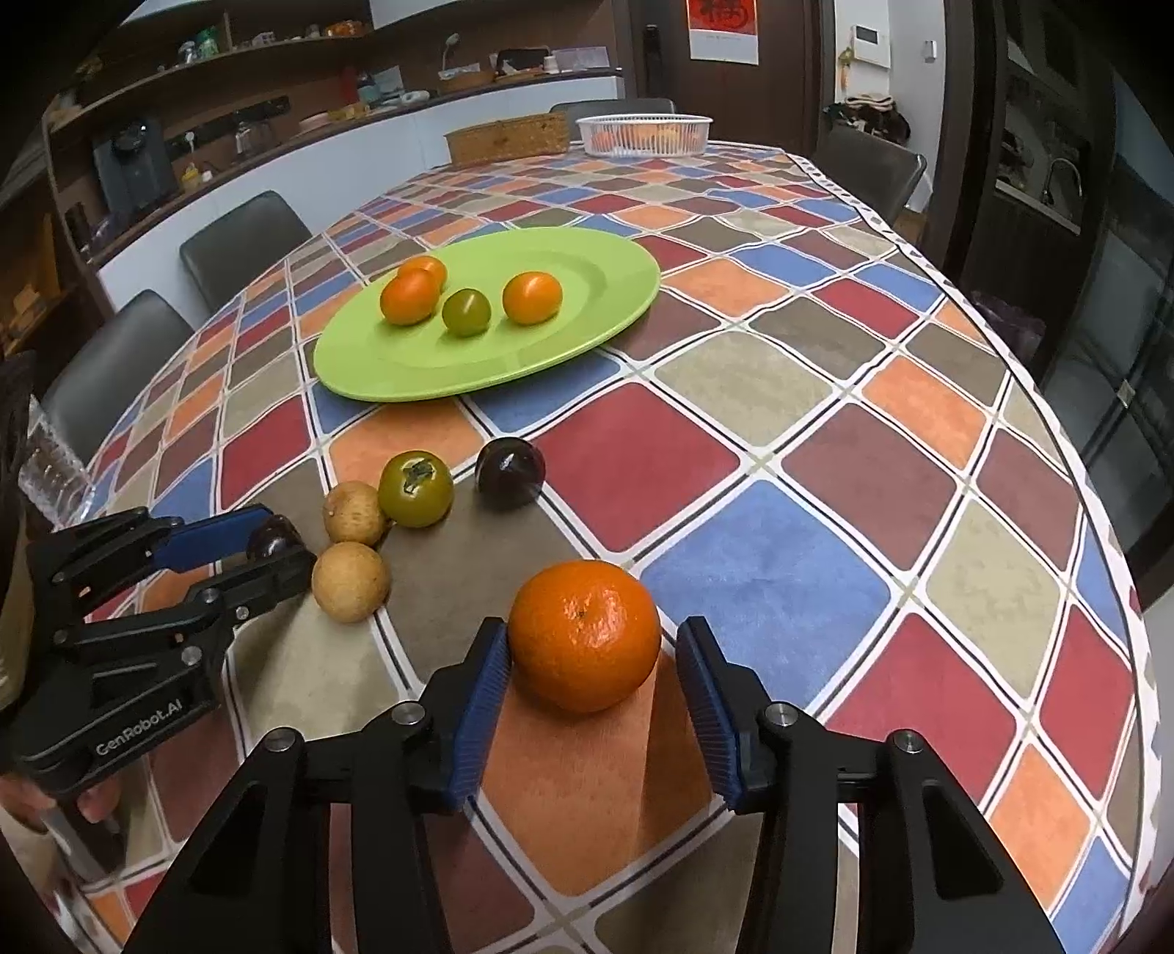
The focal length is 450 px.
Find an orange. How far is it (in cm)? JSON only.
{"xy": [585, 624], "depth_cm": 10.3}
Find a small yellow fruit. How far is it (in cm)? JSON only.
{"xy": [348, 581], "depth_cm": 12.7}
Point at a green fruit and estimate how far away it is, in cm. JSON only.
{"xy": [467, 312], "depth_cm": 22.4}
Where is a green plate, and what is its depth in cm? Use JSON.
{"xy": [365, 359], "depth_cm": 22.8}
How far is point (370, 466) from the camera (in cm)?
18.8
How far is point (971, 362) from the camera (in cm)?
20.8
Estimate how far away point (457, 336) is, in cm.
24.0
